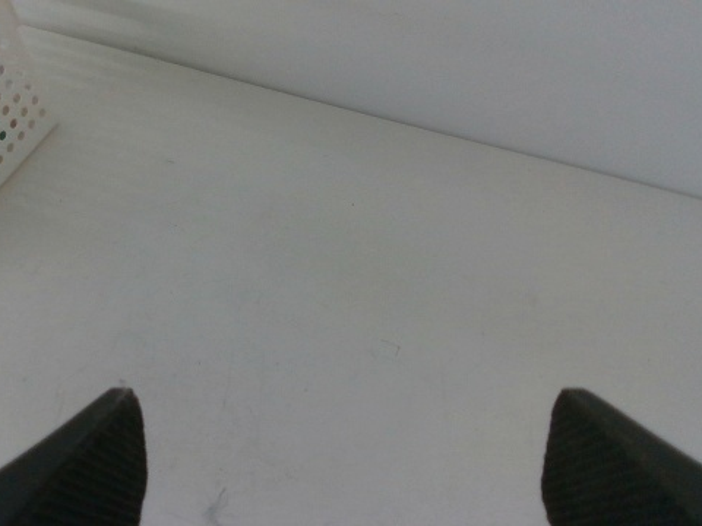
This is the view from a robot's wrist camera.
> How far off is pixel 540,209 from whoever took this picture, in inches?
22 inches
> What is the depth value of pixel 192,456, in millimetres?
437 millimetres
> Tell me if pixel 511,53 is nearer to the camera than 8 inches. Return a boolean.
False
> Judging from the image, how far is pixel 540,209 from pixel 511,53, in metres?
0.12 metres
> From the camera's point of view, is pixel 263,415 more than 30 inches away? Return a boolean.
False
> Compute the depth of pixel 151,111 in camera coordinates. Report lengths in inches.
25 inches
